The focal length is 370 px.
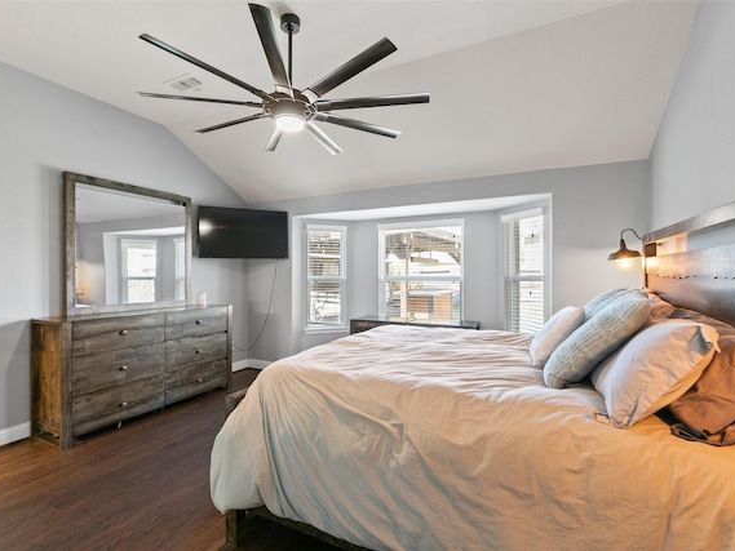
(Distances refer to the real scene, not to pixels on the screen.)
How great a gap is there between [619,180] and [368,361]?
9.81 ft

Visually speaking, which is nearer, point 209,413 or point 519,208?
point 209,413

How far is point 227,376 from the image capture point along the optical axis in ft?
13.8

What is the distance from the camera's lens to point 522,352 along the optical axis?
7.56 feet

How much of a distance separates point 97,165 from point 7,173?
2.31 feet

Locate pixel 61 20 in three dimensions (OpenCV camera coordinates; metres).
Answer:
(-1.99, -1.66, 2.34)

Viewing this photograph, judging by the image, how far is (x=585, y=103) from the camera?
2962mm

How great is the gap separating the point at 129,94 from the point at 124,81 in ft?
0.86

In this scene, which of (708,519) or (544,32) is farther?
(544,32)

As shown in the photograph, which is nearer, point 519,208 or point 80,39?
point 80,39

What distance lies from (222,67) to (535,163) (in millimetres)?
2909

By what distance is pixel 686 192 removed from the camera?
7.59ft

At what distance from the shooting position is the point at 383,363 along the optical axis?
2.04 meters

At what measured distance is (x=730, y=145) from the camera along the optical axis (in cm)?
169

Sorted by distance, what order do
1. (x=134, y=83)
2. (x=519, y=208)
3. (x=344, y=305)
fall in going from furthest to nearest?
(x=344, y=305), (x=519, y=208), (x=134, y=83)

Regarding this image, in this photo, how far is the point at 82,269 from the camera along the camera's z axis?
330cm

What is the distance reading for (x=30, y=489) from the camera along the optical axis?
2226mm

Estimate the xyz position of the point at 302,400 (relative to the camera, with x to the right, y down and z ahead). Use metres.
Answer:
(-0.31, 0.60, 1.75)

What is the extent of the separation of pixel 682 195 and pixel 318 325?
4210 mm

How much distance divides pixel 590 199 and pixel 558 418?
289 centimetres

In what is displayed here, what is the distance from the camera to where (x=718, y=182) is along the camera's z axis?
5.99 ft

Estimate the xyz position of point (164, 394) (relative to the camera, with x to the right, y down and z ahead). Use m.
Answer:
(-1.95, 1.14, 3.49)

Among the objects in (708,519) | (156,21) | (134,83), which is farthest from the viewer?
(134,83)
